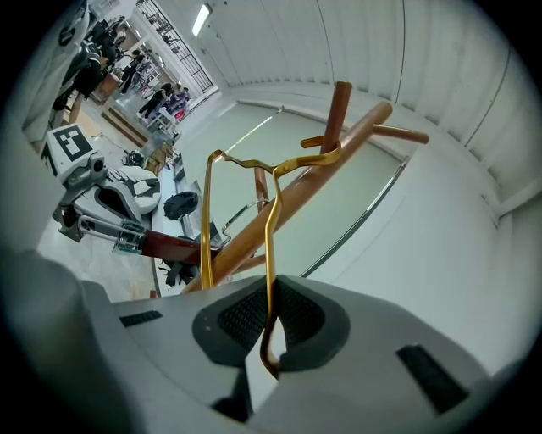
how much further back is point x=265, y=142 compared to point x=345, y=205
(in cm) Format: JSON
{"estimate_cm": 54.0}
How far does the camera sit from the hook @ x=326, y=153 (cm)? Format: JSON
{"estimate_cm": 13.4}
Is point x=321, y=115 located more distant from the camera compared to point x=369, y=133? Format: JSON
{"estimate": true}
Which is closest to the camera between point x=325, y=108 and point x=249, y=142? Format: JSON
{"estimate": "point x=325, y=108"}
Point x=305, y=130 — depth (cm)? Format: JSON
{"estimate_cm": 127.1}
